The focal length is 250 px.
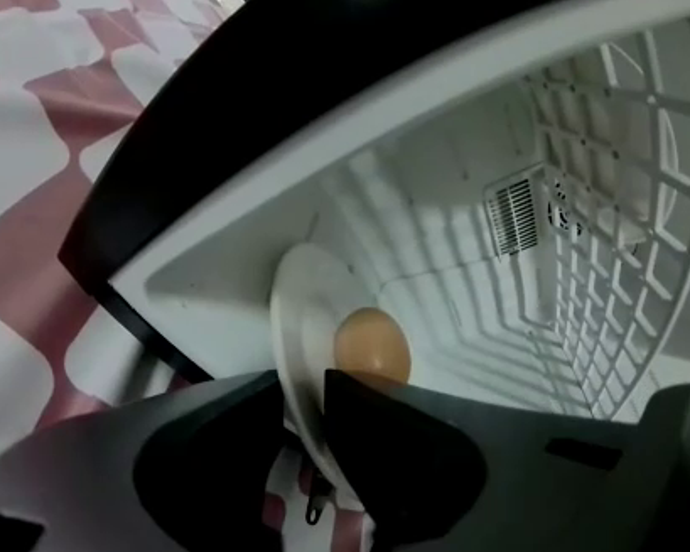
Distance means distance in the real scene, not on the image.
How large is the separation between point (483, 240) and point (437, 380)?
0.21 m

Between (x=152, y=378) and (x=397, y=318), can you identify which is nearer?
(x=152, y=378)

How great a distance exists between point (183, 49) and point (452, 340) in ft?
1.72

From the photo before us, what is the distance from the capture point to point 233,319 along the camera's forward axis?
10.3cm

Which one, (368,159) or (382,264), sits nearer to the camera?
(368,159)

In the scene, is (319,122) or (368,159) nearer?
(319,122)

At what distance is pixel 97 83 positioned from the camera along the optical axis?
9.4 centimetres

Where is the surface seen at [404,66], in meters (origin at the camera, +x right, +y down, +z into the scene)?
(0.009, -0.028, 0.029)

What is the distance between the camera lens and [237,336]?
0.367 feet

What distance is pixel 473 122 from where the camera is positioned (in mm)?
197

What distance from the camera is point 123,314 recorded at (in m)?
0.07

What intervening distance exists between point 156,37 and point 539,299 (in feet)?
1.83

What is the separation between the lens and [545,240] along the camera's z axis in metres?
0.27

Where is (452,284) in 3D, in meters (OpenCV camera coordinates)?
(0.136, 0.012, 0.316)

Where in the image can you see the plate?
[296,311]

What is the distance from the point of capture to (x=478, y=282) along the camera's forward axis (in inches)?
12.30

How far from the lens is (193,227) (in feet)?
0.15

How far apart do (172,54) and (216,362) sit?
0.983 ft
